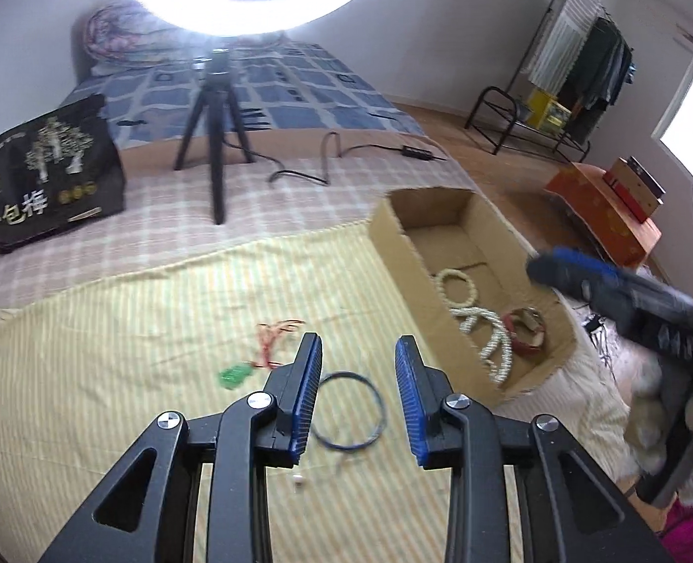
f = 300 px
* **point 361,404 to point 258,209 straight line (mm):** 253
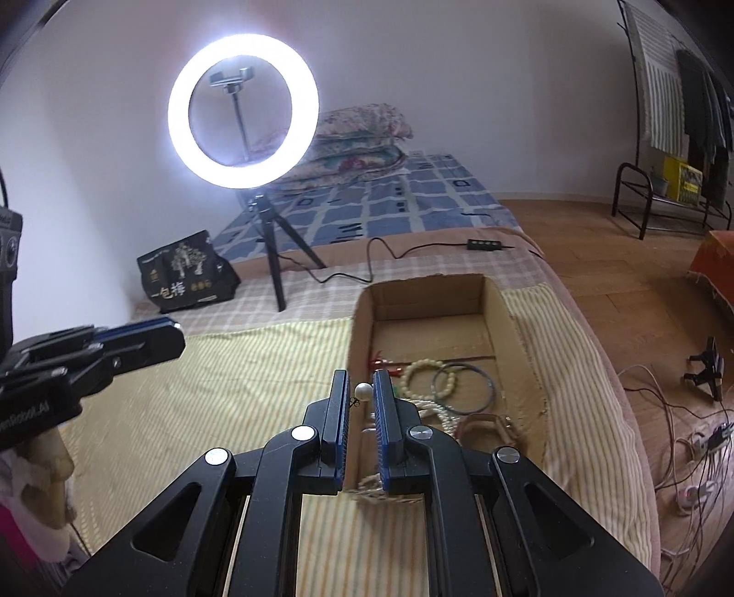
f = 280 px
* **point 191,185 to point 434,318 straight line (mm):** 955
